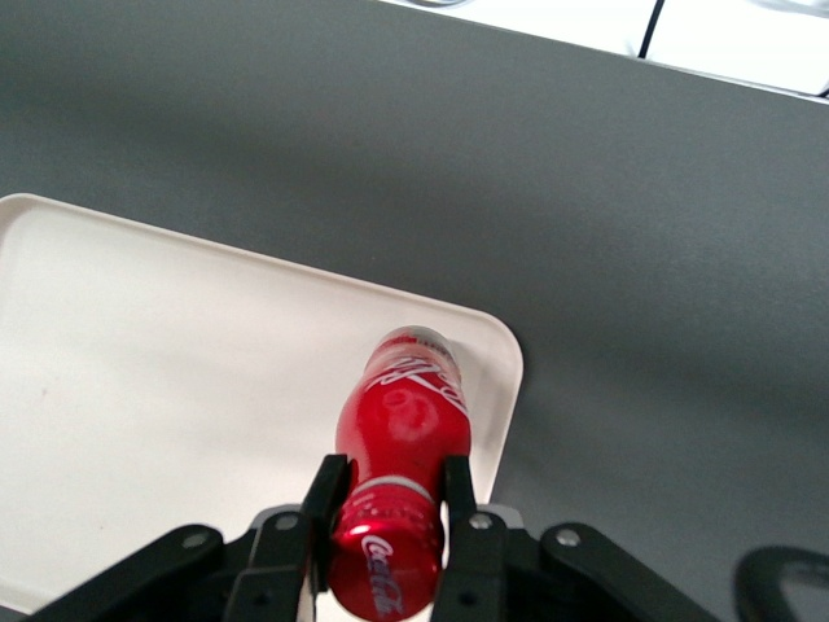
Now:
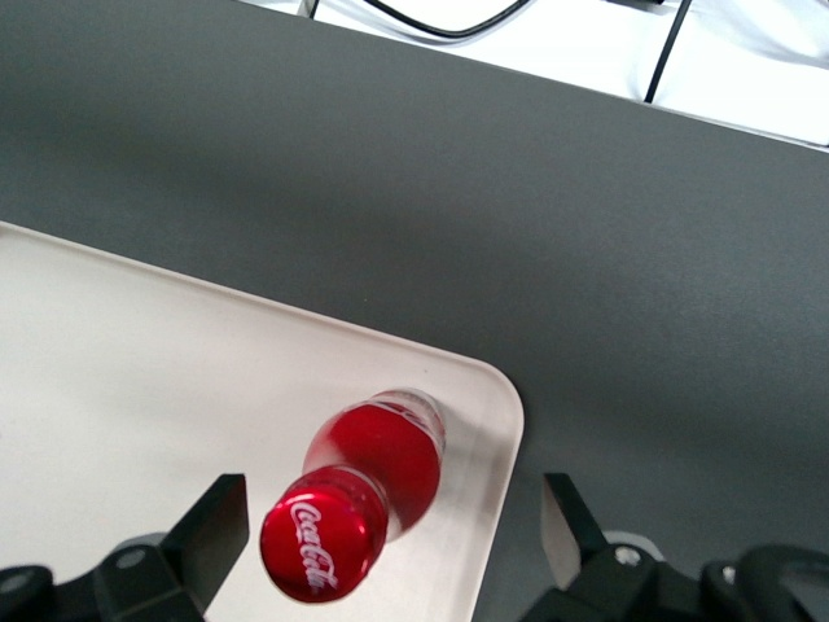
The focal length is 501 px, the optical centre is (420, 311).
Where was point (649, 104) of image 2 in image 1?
[642, 59]
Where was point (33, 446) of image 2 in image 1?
[75, 400]
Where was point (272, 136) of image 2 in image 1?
[279, 104]
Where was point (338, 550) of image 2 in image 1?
moved
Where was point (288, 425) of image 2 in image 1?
[305, 376]
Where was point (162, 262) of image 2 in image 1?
[181, 228]
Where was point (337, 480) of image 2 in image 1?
moved
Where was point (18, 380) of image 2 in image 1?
[57, 341]
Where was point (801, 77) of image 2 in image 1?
[794, 26]
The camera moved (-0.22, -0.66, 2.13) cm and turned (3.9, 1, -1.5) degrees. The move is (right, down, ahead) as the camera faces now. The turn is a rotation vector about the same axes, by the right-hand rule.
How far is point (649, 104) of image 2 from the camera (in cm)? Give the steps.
Match in image 1: (642, 59)
Lens distortion: small
Without the rotation = (642, 59) rotated by (-3.9, -1, 1.5) degrees = (631, 108)
Shift in x = 631 - 649 = -18 px
Pixels from centre = 631 - 420 = 211 px
Depth = (focal length × move right - pixels from centre × move ahead) / shift = (501 × (-0.22) - 211 × 2.13) / (-18) = (-110.22 - 449.43) / (-18) = -559.65 / (-18) = 31.1 cm
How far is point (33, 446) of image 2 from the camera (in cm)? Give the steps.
Match in image 1: (75, 400)
Lens distortion: small
Without the rotation = (75, 400) rotated by (-3.9, -1, 1.5) degrees = (54, 428)
Shift in x = 54 - 33 = 21 px
Pixels from centre = 54 - 420 = -366 px
Depth = (focal length × move right - pixels from centre × move ahead) / shift = (501 × (-0.22) - (-366) × 2.13) / 21 = (-110.22 - (-779.58)) / 21 = 669.36 / 21 = 31.9 cm
